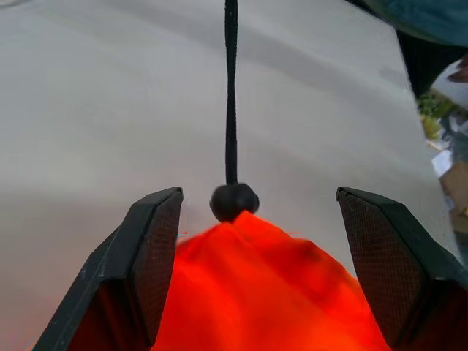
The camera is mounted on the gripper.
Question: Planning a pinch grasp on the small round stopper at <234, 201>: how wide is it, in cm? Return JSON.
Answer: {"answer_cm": 2}

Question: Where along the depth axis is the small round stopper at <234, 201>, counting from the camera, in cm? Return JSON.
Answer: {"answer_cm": 11}

